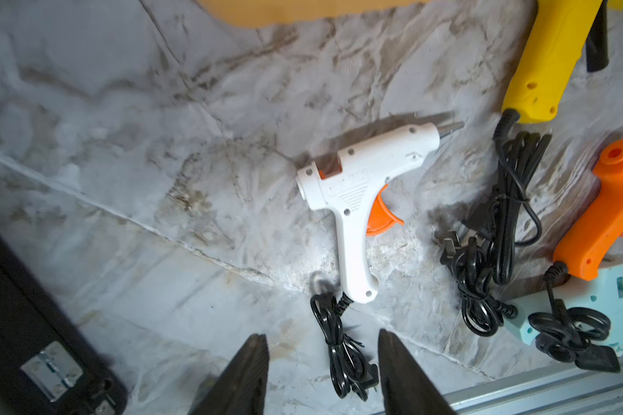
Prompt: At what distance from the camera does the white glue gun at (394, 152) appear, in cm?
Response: 16.8 centimeters

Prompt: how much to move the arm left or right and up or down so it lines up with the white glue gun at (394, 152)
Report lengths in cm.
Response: right 4.9 centimeters, up 4.4 centimeters

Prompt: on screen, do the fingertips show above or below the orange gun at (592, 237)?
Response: below

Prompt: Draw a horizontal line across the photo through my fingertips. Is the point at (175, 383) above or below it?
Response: below

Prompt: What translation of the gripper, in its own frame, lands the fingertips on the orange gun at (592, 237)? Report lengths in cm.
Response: right 22.0 centimeters, down 2.1 centimeters, forward 10.4 centimeters

